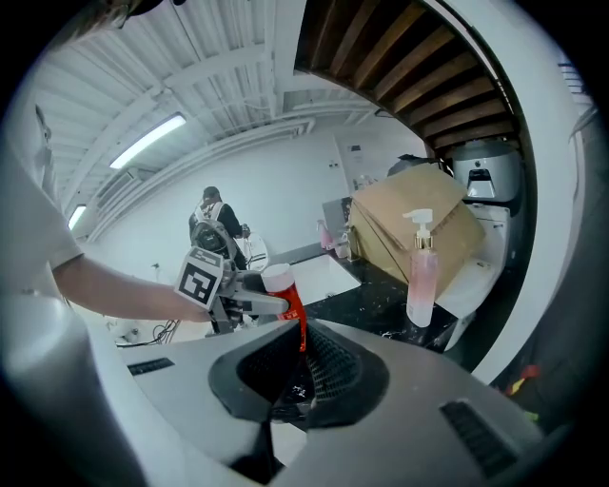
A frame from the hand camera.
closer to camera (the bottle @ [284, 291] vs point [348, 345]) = point [348, 345]
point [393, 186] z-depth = 0.458m
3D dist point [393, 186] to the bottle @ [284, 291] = 0.516m
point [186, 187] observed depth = 2.118m
